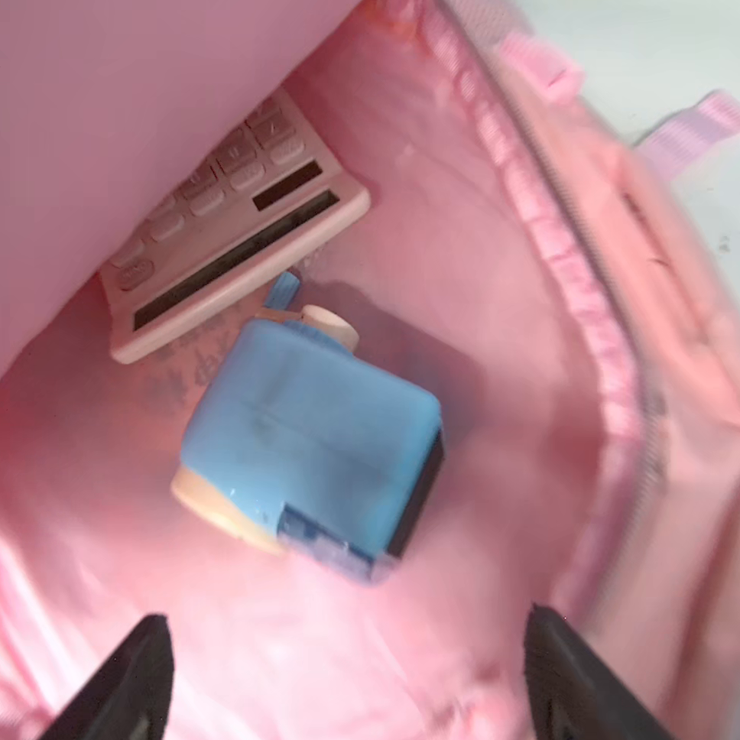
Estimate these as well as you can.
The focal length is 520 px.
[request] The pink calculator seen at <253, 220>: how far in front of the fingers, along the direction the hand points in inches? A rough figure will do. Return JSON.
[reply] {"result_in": 6}
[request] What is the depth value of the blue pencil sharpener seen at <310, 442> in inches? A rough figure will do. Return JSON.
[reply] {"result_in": 6}
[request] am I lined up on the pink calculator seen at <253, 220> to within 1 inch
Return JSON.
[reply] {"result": false}
